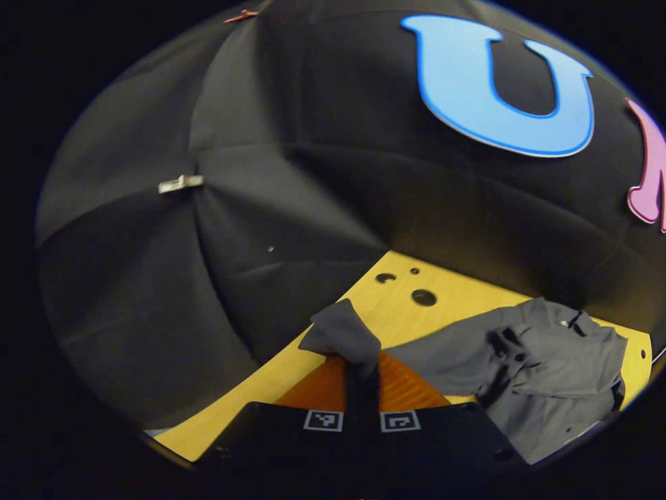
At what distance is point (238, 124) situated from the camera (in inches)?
15.96

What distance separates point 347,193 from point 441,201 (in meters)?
0.199

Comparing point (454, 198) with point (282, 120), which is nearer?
point (454, 198)

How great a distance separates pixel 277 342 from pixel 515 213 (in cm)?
69.3

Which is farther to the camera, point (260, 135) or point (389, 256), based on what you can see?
point (389, 256)

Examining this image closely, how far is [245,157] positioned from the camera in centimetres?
44.2

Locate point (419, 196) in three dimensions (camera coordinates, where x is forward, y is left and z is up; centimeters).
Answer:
(37.5, -15.6, 11.4)

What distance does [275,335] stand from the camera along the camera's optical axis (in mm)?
596

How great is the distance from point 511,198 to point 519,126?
0.139 metres

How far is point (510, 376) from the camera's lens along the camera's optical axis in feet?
0.623

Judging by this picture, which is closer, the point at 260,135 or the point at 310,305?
the point at 260,135

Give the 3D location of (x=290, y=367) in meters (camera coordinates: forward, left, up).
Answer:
(0.281, 0.069, -0.194)

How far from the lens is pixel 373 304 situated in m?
0.402

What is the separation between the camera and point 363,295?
1.396 feet

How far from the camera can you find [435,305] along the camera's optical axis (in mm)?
384

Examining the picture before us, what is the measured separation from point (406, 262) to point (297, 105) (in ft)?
1.594

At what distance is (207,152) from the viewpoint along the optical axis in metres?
0.405
